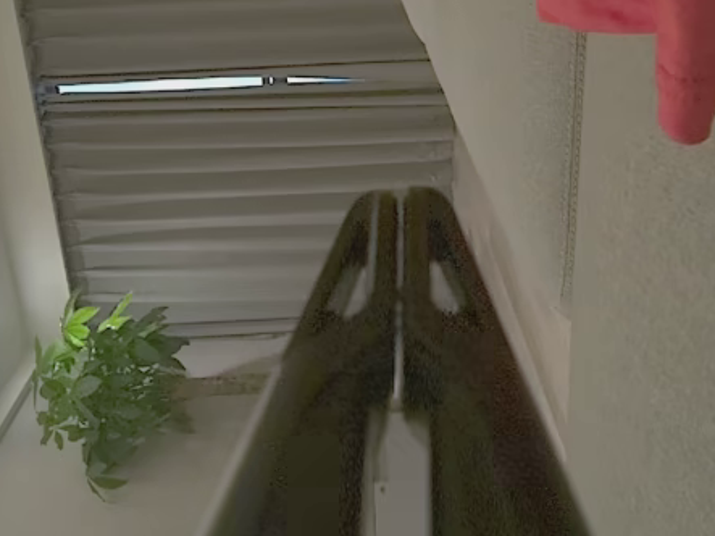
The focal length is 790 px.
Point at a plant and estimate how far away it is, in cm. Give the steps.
Location: (107, 372)
Opposite edges: (35, 401), (175, 391)
Size in pixels = sqrt((175 - 35)**2 + (401 - 391)**2) = 140 px
Physical size ~ 59.0 cm
Distance from the camera = focal length * physical size / size in pixels = 790 * 59.0 / 140 = 332.9 cm
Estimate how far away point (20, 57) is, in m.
3.709
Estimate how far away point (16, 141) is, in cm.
385.1
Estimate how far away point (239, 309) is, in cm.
428.4
